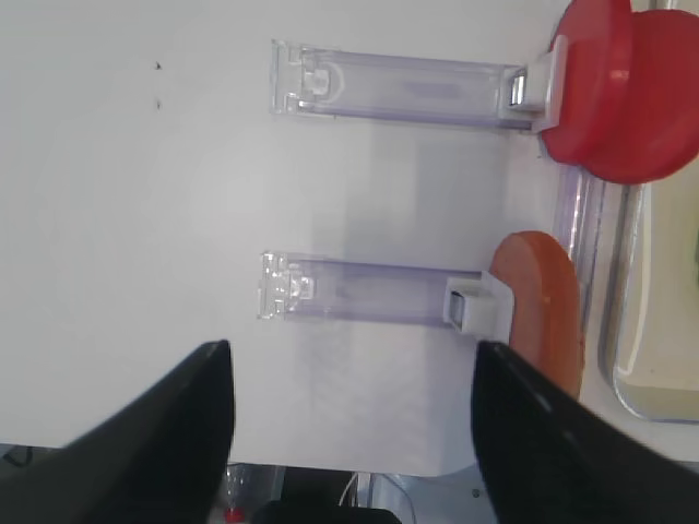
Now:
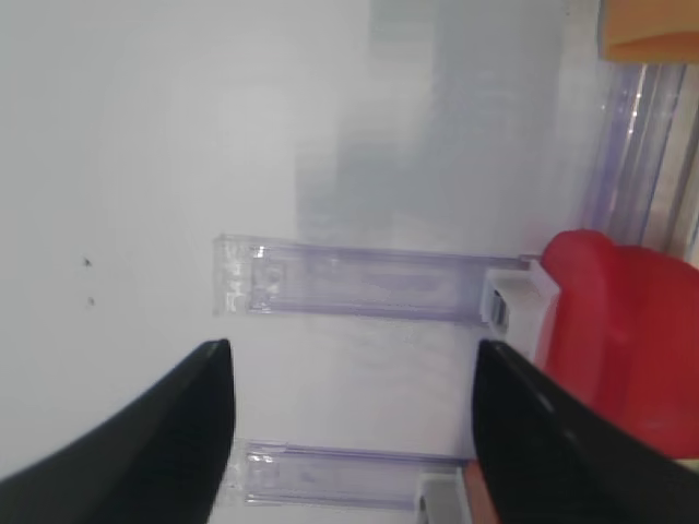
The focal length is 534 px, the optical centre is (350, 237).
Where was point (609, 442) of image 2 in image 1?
on the gripper
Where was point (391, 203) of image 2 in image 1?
[423, 12]
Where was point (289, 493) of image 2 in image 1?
[326, 306]
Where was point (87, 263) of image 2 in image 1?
[158, 67]
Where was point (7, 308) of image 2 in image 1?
[80, 110]
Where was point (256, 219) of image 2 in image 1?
[307, 26]
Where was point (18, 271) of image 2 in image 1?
[95, 73]
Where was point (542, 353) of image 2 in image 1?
[559, 95]
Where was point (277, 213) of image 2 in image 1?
[326, 20]
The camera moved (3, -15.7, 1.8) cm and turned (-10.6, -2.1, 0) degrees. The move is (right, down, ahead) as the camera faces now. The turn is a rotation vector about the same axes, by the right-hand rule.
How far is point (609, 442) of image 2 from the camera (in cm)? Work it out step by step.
Same point in image 1: it moves with the camera, so can't triangulate
Depth ≈ 7.7 cm
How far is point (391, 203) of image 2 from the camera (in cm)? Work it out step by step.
Same point in image 1: (423, 12)
Lens distortion: small
With the camera's turn undone = (423, 12) rotated by (10.6, 2.1, 0) degrees = (452, -118)
Shift in y = -118 - 203 = -321 px
Pixels from centre = -118 - 237 = -355 px
Depth = (focal length × move down - pixels from centre × move ahead) / shift = (534 × (-15.7) - (-355) × 1.8) / (-321) = (-8383.8 - (-639)) / (-321) = -7744.8 / (-321) = 24.1 cm
